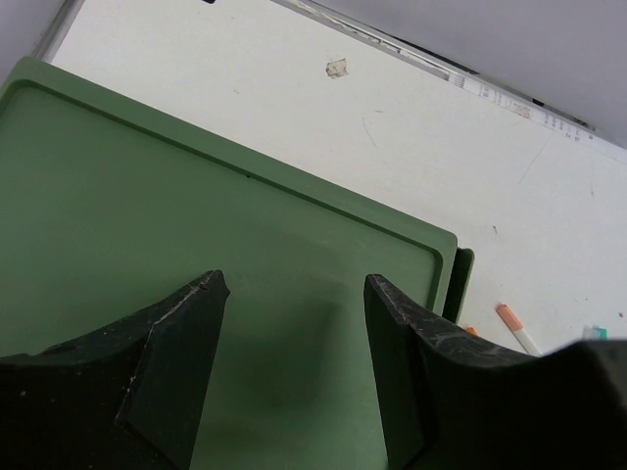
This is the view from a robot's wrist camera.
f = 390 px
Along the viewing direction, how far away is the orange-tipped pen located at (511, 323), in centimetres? 43.3 centimetres.
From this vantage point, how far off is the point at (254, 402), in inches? 5.9 inches.
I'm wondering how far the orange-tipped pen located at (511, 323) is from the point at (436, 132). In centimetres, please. 23.9 centimetres.
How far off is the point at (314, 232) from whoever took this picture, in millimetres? 166 millimetres.
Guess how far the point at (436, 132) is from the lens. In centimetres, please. 46.3 centimetres.
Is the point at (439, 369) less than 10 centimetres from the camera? Yes.
